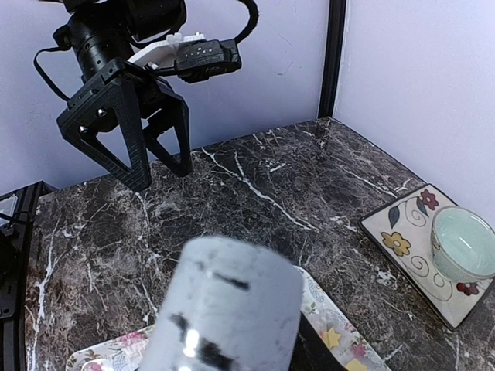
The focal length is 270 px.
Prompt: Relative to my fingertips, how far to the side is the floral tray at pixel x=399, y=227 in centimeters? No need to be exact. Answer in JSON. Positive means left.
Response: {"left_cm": -24}

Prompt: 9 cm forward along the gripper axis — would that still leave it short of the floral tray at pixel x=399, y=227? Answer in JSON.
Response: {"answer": true}

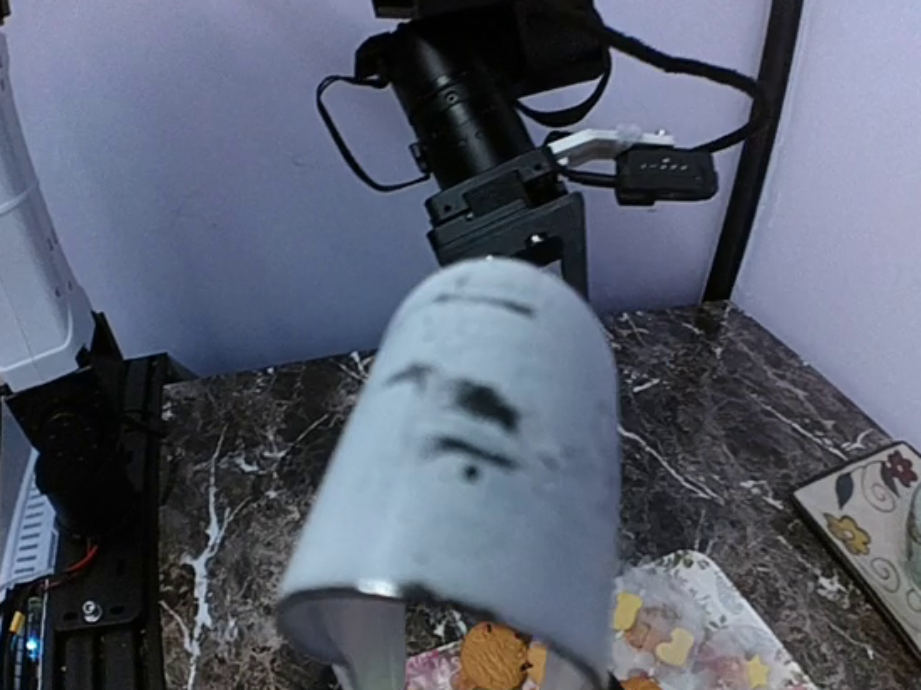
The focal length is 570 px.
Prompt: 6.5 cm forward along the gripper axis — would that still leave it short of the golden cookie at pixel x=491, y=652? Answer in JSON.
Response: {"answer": true}

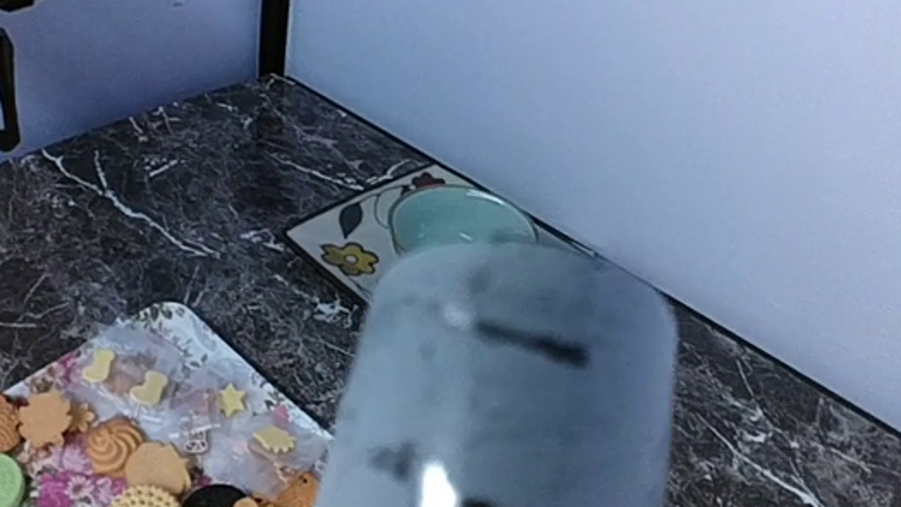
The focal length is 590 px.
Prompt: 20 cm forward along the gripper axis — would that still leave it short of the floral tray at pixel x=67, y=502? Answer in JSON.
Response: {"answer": false}

